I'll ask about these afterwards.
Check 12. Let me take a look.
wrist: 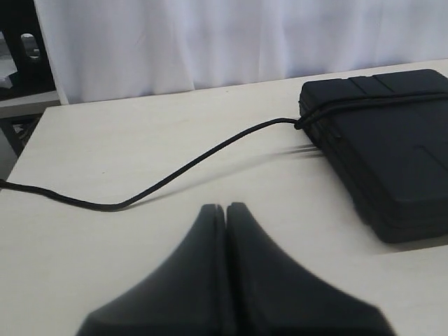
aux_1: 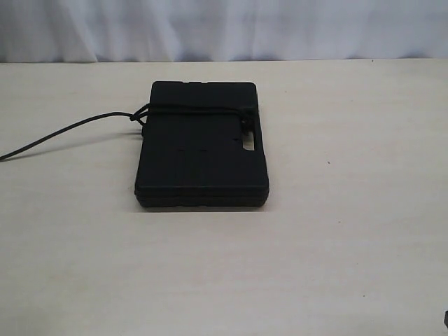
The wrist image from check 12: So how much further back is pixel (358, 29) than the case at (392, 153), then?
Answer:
318 millimeters
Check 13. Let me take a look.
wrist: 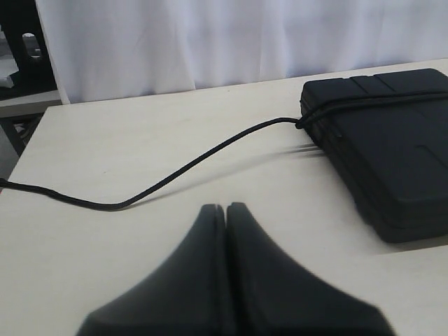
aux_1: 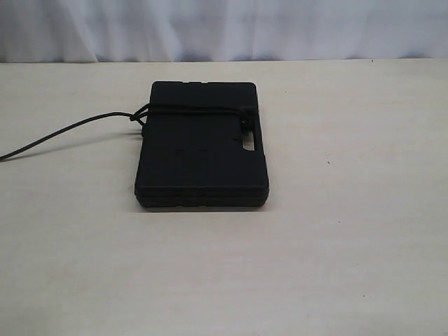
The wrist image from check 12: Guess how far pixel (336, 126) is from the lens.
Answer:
427 millimeters
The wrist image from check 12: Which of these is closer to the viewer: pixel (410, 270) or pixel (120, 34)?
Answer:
Pixel (410, 270)
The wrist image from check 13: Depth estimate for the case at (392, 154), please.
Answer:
369 millimeters
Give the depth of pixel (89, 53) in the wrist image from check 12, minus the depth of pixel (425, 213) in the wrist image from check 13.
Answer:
292 millimeters
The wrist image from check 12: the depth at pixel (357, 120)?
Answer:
430 millimeters
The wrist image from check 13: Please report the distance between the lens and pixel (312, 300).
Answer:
59 millimeters
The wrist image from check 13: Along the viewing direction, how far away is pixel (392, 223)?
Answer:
329 millimeters
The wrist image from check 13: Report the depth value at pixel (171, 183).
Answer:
444 millimeters
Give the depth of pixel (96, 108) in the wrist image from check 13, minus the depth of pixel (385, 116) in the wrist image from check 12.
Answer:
214 millimeters
